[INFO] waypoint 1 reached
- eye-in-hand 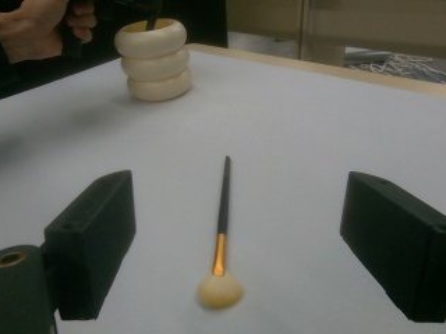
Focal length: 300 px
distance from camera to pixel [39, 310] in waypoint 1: 4.6 cm
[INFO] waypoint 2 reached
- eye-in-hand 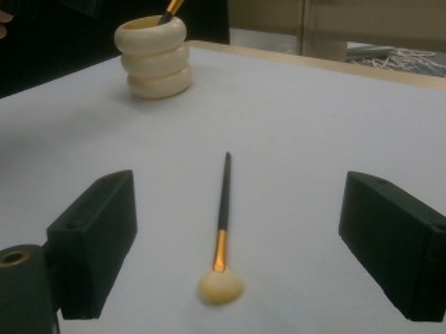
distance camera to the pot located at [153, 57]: 41.7 cm
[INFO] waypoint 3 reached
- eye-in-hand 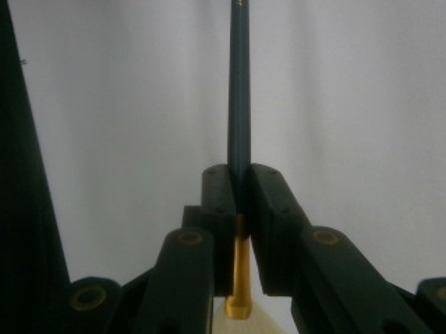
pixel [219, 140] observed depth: 17.3 cm
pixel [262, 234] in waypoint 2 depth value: 23.5 cm
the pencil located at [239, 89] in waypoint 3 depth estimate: 9.3 cm
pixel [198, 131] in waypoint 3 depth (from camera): 17.3 cm
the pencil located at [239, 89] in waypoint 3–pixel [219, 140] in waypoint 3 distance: 8.0 cm
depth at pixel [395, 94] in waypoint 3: 16.7 cm
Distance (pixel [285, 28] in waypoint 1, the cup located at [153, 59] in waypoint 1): 159.3 cm
